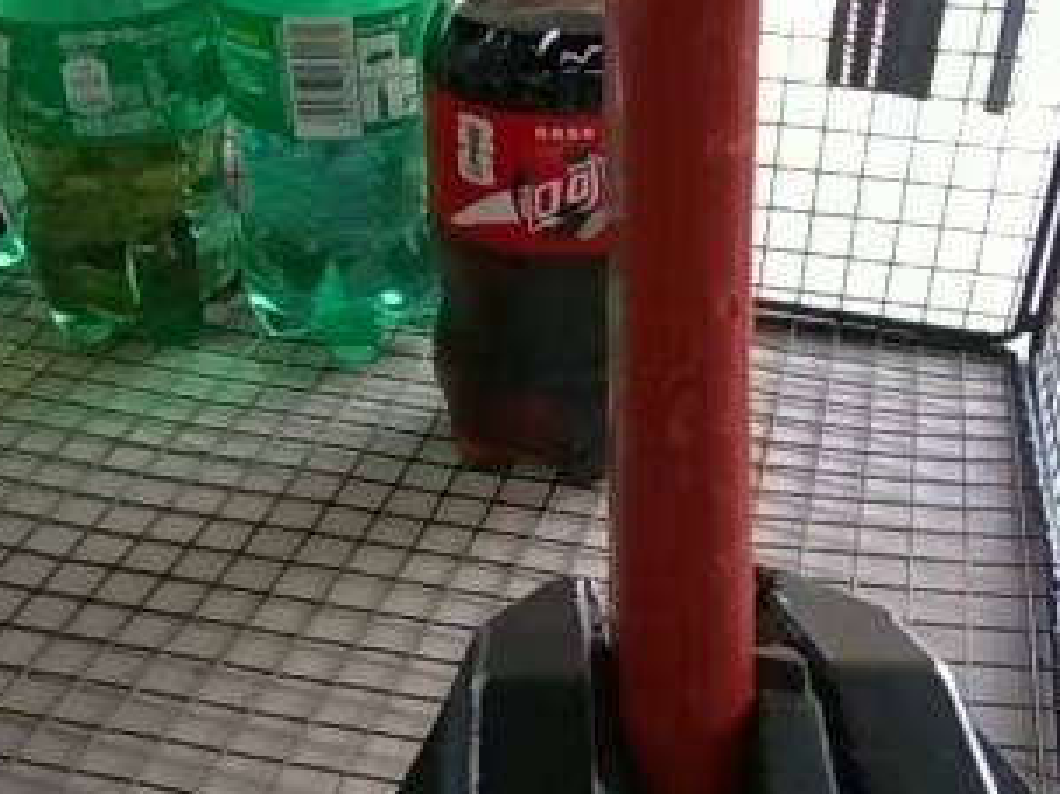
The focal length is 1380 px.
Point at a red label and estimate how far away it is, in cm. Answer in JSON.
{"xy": [516, 176], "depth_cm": 28.9}
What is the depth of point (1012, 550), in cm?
32.3
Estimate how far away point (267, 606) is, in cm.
29.5
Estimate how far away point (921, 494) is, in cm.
34.0
